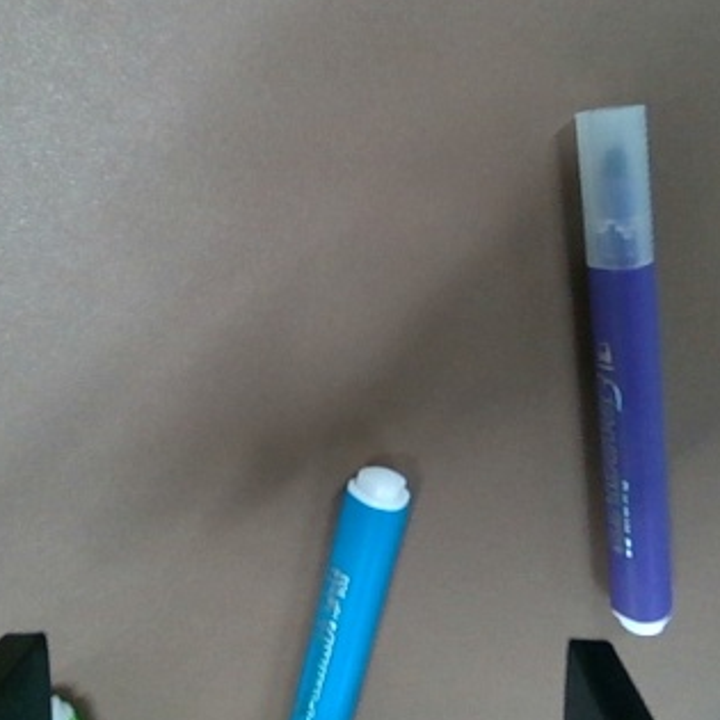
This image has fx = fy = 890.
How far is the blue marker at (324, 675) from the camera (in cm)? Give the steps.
Real size ≈ 1.6 cm
Endpoints: (301, 670), (361, 684)
Apparent size = √((361 - 301)² + (684 - 670)²) = 62 px
Distance = focal length × real size / apparent size = 890 × 1.6 / 62 = 23.0 cm
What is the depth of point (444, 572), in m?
0.229
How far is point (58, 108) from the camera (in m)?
0.192
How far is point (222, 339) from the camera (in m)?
0.208
